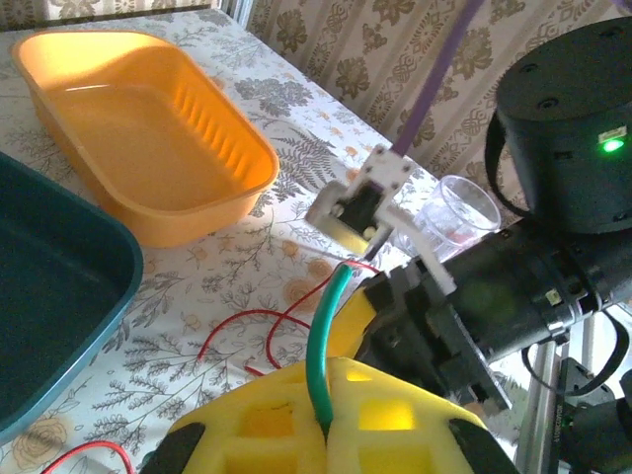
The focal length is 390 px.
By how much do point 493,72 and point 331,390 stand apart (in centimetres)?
59.7

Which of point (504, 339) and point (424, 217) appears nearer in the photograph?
point (504, 339)

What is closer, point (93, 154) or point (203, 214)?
point (203, 214)

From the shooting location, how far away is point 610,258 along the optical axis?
0.166m

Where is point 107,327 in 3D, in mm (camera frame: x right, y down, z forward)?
(-126, 53, 227)

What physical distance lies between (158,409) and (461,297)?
0.222m

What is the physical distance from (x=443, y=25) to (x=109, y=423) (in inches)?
24.12

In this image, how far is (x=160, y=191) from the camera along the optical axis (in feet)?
1.245

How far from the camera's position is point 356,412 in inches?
2.71

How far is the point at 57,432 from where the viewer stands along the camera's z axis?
0.241 meters

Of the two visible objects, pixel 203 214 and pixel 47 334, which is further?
pixel 203 214

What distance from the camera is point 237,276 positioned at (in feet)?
1.181

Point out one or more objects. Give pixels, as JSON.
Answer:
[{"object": "green cable", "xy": [324, 326]}, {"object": "clear cup", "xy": [459, 207]}]

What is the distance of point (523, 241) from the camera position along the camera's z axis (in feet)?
0.602

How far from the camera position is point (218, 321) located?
327mm

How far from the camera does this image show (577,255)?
169mm

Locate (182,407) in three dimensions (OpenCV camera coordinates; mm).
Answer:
(-100, 123, 277)

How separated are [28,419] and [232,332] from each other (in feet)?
0.483
